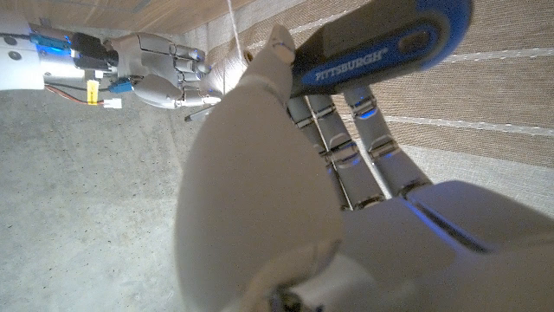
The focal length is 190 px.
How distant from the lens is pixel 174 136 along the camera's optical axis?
2.894 ft

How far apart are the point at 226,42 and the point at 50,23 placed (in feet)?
1.694

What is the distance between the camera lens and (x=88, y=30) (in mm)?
645

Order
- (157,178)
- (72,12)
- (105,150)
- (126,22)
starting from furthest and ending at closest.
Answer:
1. (157,178)
2. (105,150)
3. (126,22)
4. (72,12)

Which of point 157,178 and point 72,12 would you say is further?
point 157,178

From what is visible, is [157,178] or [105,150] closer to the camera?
[105,150]

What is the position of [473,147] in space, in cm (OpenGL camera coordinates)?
(36.7, 3.0, -35.9)

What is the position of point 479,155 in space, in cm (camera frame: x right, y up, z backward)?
(37.6, 1.7, -35.7)

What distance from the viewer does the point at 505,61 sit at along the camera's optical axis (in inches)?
12.05

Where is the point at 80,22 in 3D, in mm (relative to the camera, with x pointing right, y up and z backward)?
(-616, 407, -598)

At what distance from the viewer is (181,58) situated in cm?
33.3

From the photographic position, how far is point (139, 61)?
0.963 ft

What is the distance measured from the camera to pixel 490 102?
12.95 inches

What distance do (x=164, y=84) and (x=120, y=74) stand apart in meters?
0.055

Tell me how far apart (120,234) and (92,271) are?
0.477 feet

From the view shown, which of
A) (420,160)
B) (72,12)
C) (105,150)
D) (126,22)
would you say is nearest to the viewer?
(420,160)

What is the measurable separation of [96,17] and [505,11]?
95.6 centimetres

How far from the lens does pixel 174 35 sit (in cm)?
82.5

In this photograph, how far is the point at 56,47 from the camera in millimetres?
212

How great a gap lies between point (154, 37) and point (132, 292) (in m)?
1.005

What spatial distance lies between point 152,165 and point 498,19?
1.061 m

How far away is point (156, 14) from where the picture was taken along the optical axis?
1.965 ft
